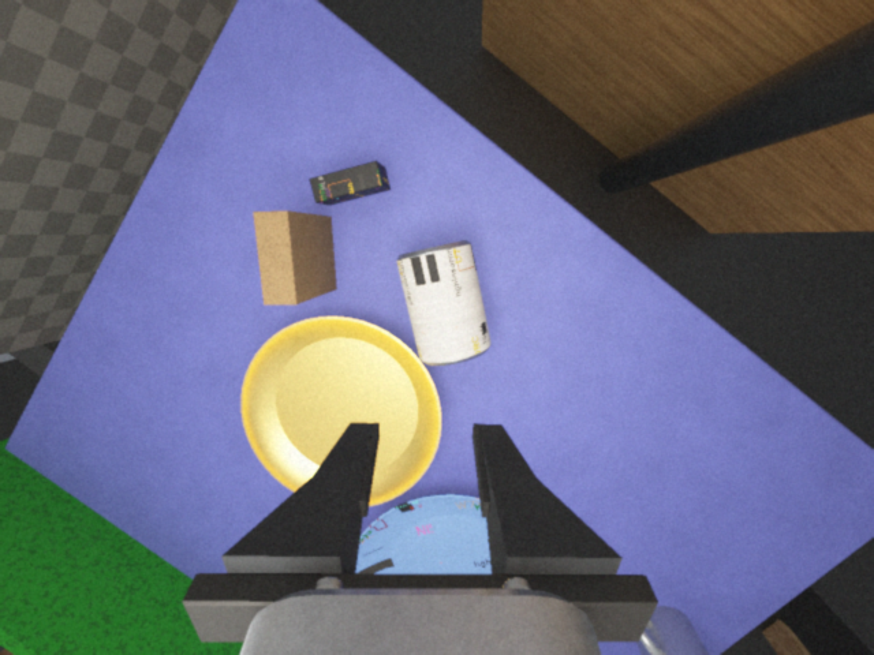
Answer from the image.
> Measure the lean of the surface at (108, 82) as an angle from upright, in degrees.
0
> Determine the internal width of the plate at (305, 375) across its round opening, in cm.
22
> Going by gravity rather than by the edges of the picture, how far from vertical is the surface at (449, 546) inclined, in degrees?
90
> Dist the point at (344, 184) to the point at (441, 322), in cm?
16
